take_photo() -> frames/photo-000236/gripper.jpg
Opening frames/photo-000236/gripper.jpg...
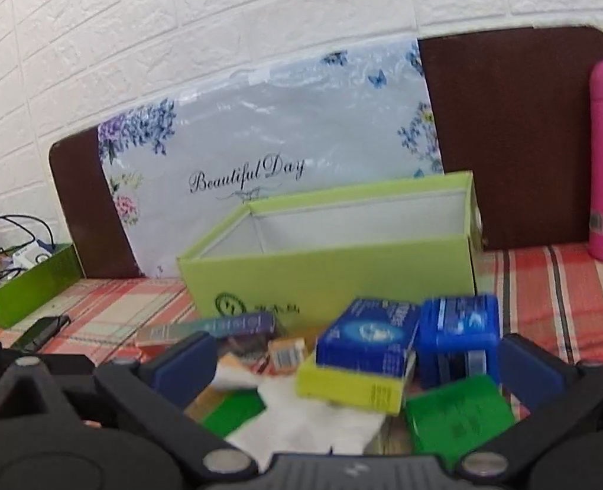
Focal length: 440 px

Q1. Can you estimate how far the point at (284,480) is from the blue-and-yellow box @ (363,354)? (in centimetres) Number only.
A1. 20.8

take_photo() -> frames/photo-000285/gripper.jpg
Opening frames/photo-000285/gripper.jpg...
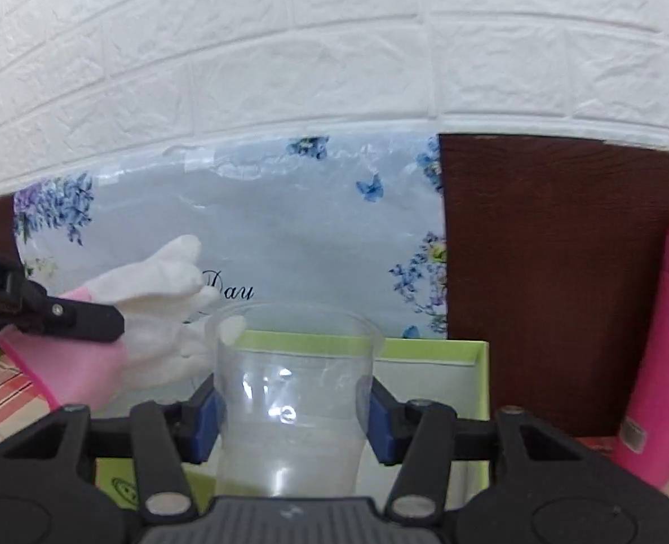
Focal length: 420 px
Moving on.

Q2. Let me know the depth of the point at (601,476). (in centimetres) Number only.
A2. 5.8

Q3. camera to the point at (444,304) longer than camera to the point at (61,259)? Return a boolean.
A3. False

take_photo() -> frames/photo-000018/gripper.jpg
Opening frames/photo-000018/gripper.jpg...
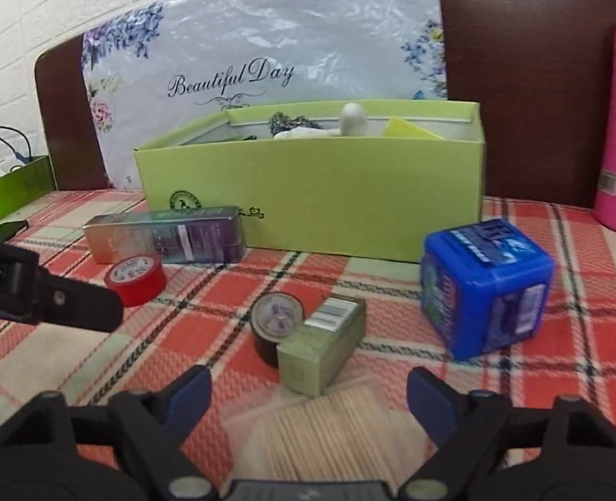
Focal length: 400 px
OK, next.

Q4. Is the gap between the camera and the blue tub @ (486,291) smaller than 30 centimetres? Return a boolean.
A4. True

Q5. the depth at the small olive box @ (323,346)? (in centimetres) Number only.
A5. 18.2

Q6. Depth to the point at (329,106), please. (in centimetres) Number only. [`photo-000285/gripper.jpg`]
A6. 30.3

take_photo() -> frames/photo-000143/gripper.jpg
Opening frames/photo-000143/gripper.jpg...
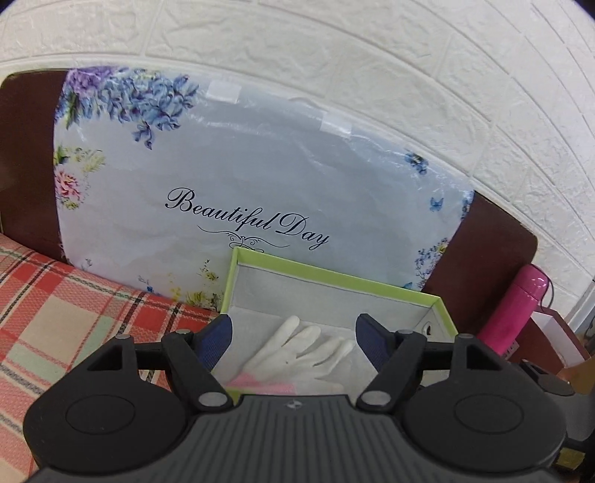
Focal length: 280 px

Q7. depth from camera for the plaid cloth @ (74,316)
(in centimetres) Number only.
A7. 23.4

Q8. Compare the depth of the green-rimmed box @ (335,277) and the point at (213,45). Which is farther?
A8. green-rimmed box @ (335,277)

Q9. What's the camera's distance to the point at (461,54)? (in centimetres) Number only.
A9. 20.4

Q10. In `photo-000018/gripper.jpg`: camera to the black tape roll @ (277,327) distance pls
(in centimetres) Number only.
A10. 21.0

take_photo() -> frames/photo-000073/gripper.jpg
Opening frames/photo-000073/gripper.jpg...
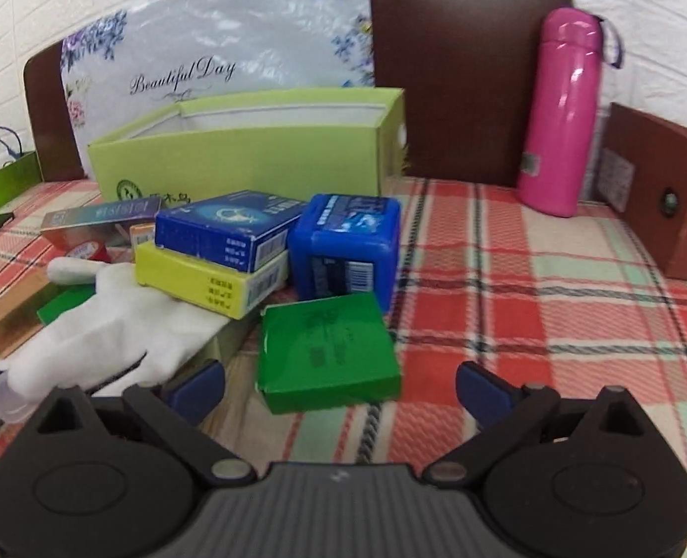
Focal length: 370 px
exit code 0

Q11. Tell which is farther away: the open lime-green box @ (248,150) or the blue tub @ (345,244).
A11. open lime-green box

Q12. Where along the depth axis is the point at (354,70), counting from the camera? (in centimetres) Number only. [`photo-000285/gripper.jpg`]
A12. 28.8

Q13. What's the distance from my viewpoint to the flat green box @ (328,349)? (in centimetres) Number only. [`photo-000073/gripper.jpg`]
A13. 17.3

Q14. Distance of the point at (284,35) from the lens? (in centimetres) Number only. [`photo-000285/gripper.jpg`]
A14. 29.1

